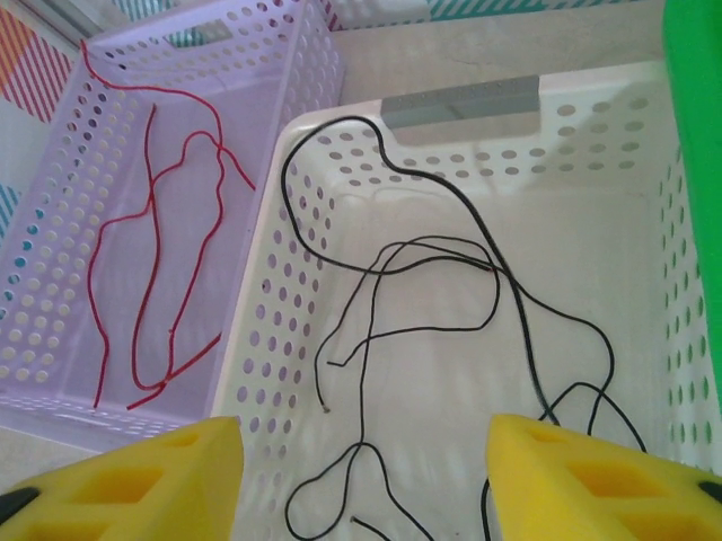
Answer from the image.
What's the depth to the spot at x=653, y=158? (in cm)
The spot at x=653, y=158 sits about 22.3 cm away.
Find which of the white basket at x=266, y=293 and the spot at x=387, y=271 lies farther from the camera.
It's the spot at x=387, y=271.
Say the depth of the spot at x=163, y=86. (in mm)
442 mm from the camera.
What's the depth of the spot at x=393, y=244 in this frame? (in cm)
Estimated at 29.8 cm.
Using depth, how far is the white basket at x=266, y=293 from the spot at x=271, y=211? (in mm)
~47 mm
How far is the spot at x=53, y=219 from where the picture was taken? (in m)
Approximately 0.388 m.
